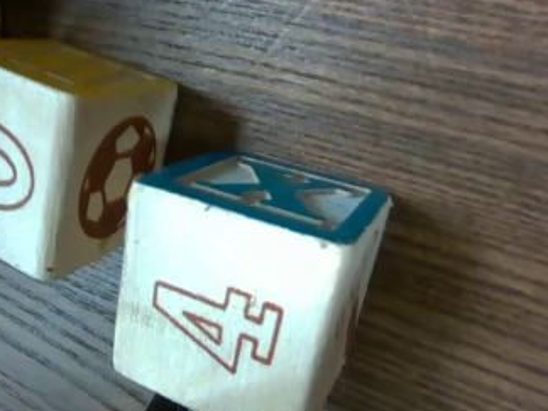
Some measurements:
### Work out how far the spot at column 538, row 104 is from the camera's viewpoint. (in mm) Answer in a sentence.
Seen from the camera, the spot at column 538, row 104 lies at a depth of 78 millimetres.

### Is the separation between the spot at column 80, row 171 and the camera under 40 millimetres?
no

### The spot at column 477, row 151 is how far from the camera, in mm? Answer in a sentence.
From where the picture was taken, the spot at column 477, row 151 is about 82 millimetres away.

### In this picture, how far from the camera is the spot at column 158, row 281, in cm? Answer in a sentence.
Looking through the camera, the spot at column 158, row 281 is about 7 centimetres away.

